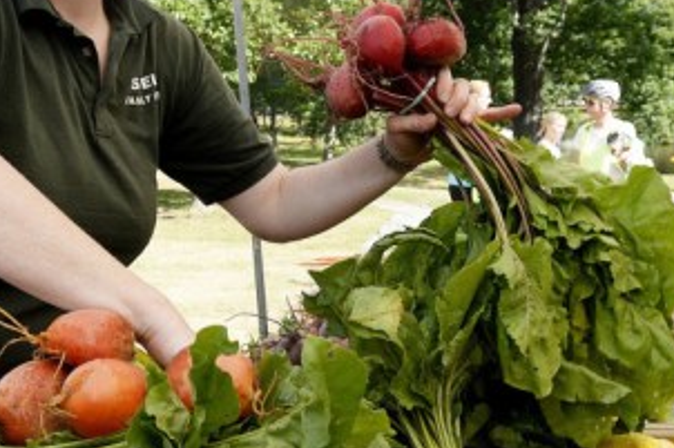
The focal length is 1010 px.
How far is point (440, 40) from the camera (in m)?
1.957
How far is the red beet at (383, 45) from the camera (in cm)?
193.6
